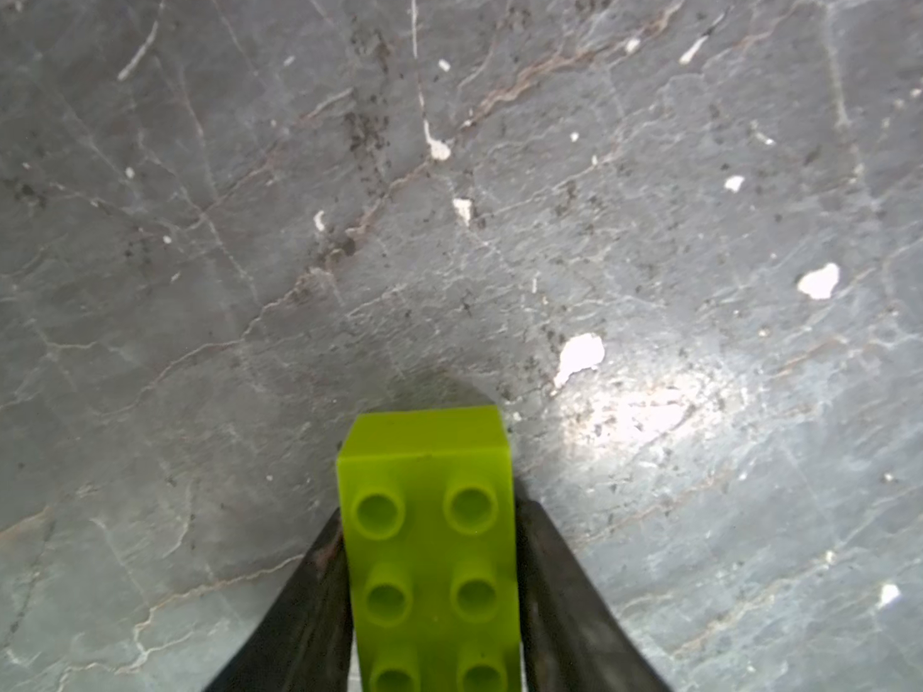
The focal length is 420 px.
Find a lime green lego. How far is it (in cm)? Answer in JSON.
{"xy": [422, 465], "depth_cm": 7.6}
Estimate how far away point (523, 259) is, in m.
0.09
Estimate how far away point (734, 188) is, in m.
0.09
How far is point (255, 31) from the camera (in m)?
0.09
